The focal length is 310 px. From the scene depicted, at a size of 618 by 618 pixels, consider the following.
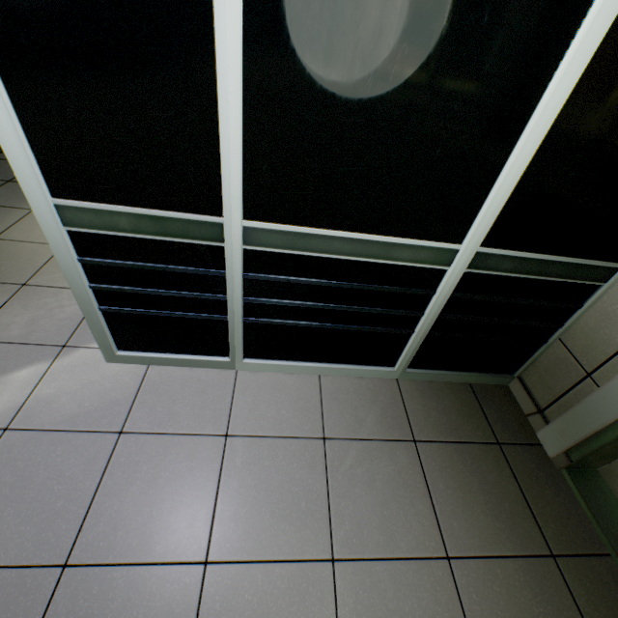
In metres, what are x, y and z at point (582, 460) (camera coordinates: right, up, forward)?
(1.41, -0.78, 1.59)

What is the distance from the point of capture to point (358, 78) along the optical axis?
93cm

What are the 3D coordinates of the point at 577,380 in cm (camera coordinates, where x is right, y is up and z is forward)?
(142, -38, 163)

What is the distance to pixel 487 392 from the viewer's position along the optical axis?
2.00 m

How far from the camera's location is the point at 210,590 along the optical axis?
114cm

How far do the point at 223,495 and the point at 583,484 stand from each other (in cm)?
183

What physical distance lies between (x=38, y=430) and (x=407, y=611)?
5.81 feet

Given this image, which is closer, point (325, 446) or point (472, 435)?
point (325, 446)

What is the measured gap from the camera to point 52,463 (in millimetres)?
1363

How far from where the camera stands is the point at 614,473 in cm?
171

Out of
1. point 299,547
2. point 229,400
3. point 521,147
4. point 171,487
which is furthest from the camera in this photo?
point 229,400

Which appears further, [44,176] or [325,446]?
[325,446]

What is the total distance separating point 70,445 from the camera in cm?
142

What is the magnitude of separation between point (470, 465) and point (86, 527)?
178cm

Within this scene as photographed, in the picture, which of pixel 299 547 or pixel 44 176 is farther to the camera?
pixel 299 547

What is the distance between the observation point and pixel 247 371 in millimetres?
1854

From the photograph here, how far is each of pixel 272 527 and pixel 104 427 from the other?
93 cm

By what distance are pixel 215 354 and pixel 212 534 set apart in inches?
33.7

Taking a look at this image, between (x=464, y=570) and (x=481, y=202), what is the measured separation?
4.97ft

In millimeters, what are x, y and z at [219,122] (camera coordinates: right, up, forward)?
(-281, 588, 972)

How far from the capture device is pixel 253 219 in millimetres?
1226

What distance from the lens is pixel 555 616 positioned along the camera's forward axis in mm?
1227

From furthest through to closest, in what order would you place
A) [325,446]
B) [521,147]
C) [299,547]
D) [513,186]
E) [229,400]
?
1. [229,400]
2. [325,446]
3. [299,547]
4. [513,186]
5. [521,147]
